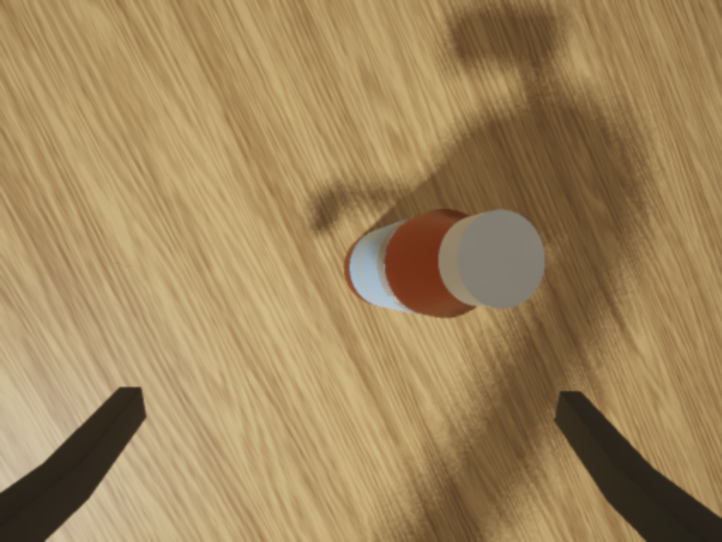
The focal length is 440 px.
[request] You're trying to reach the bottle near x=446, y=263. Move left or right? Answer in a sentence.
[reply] Compared with the jaws, the bottle near x=446, y=263 is off to the right.
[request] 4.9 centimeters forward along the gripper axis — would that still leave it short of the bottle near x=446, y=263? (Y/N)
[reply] N
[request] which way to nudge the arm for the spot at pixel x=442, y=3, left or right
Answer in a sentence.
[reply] To reach the spot at pixel x=442, y=3, the hand has to go right.
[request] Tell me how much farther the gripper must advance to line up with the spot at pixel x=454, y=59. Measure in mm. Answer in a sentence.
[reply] Moving straight along its axis, the tool tip reaches the level of the spot at pixel x=454, y=59 after 197 millimeters.
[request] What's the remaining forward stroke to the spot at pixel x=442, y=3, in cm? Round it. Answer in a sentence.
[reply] The forward distance from the fingertips along the gripper's axis to the spot at pixel x=442, y=3 is 21 centimeters.
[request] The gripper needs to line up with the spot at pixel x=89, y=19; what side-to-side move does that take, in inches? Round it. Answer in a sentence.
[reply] The lateral move that lines the hand up with the spot at pixel x=89, y=19 is 5 inches left.
